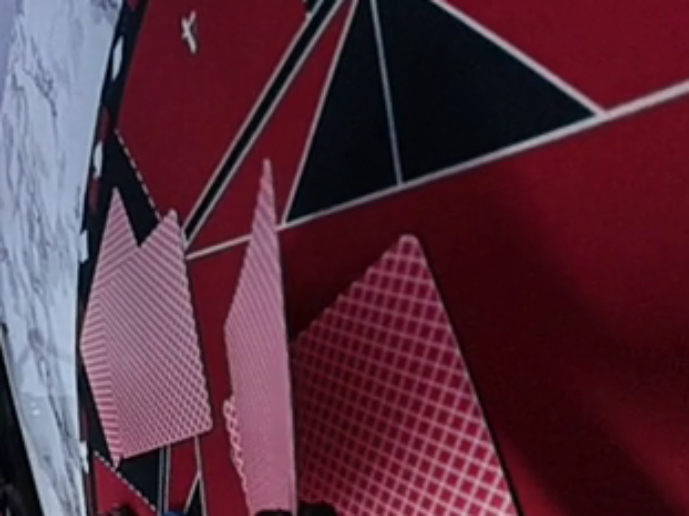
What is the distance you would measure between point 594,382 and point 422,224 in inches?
1.61

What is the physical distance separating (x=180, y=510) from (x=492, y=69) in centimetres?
16.8

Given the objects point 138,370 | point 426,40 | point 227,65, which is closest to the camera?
point 426,40

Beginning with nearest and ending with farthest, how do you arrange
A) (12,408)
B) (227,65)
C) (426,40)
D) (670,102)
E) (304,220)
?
(670,102)
(426,40)
(304,220)
(227,65)
(12,408)

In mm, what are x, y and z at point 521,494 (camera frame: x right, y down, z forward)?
(26, 35, 106)

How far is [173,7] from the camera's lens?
0.211 m

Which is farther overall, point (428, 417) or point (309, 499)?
point (309, 499)

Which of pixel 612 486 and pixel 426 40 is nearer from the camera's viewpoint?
pixel 612 486

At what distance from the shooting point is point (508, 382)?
4.25 inches

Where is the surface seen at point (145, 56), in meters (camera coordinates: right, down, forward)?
(-0.064, -0.064, 0.233)

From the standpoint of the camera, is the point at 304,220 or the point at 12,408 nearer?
the point at 304,220

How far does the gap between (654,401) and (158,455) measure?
0.183 meters

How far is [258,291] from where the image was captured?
0.130m

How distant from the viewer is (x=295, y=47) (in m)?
0.154

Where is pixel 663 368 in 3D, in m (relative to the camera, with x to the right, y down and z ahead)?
(0.038, 0.014, 0.086)

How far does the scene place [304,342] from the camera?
0.155 meters

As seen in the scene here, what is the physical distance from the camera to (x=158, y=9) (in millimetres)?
222

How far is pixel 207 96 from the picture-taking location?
0.630ft

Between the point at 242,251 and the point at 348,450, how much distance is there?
0.190ft

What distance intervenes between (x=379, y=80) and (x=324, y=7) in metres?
0.025

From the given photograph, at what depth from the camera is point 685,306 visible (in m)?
0.083

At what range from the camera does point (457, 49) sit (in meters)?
0.113

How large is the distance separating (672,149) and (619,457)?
0.039 metres
